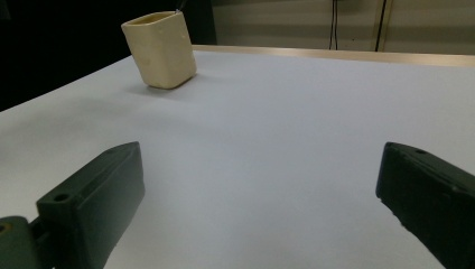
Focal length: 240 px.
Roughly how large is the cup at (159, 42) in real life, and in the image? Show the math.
Actual size ≈ 13.9 cm
Edge pixels: (150, 14), (174, 88)
Apparent size = √((174 - 150)² + (88 - 14)²) = 78 px
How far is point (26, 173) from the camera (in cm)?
28.8
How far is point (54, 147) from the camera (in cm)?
32.6
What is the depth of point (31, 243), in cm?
5.0
